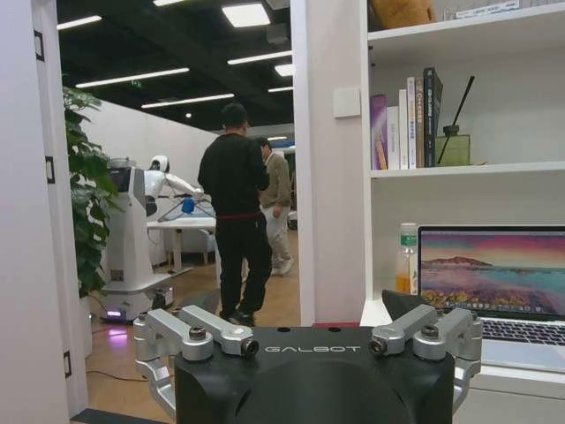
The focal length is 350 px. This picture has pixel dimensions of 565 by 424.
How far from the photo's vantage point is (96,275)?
90.22 inches

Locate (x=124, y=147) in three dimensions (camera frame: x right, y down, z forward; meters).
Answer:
(-1.926, -0.834, 4.244)

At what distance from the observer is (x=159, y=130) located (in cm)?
482.9

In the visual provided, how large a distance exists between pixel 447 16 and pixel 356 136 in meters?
0.409

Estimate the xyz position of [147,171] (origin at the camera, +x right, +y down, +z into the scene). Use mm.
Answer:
(-1228, -407, 3193)

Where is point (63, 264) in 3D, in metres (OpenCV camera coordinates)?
(-1.022, 0.228, 1.621)

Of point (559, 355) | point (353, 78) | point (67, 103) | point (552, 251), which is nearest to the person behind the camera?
point (559, 355)

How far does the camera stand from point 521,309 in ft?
2.392

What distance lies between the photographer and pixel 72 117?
2.143m

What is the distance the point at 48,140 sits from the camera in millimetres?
1566

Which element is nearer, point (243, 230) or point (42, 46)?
point (42, 46)

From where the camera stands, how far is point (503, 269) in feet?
2.378

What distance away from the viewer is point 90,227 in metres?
2.248

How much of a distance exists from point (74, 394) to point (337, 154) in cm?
168.2

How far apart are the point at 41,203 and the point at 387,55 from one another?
4.861ft

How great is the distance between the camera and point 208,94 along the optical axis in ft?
22.910

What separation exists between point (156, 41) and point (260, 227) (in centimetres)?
445.9

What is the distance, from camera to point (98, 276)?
2.312 metres

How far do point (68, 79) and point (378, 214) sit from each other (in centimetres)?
782.8

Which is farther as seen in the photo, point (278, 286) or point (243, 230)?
point (278, 286)

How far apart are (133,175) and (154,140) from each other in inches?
83.92

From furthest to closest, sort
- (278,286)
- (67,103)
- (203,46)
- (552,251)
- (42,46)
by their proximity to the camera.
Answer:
1. (203,46)
2. (278,286)
3. (67,103)
4. (42,46)
5. (552,251)
